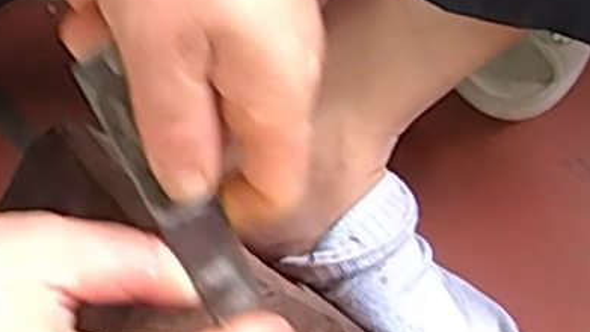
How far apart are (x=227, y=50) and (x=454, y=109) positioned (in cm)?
30.1

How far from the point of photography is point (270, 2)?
239 millimetres

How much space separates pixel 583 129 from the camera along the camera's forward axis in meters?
0.492

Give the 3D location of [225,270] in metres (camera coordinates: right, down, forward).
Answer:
(-0.021, 0.033, 0.281)

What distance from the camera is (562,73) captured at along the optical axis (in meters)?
0.457

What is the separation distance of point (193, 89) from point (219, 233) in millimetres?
56

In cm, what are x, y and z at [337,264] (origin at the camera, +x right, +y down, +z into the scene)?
(2.0, 4.6, 40.5)

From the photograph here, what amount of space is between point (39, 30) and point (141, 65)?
343mm

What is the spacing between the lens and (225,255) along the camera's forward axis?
0.280m

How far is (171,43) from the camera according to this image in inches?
9.13

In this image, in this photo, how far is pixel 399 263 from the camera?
1.375 feet

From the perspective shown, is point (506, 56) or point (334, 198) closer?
point (334, 198)

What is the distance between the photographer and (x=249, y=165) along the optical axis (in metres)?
0.266

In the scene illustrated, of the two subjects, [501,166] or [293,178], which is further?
[501,166]

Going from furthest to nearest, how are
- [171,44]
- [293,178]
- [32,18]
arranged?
[32,18], [293,178], [171,44]

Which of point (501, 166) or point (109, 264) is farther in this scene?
point (501, 166)

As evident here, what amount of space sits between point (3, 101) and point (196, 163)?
330 millimetres

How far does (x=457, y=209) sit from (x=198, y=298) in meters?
0.258

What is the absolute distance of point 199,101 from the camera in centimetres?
24.5

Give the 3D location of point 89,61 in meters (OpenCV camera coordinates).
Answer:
(-0.060, -0.031, 0.267)

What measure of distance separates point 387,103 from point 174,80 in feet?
0.558

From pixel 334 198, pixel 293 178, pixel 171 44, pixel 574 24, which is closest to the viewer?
pixel 171 44

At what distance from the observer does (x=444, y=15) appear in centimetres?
36.4
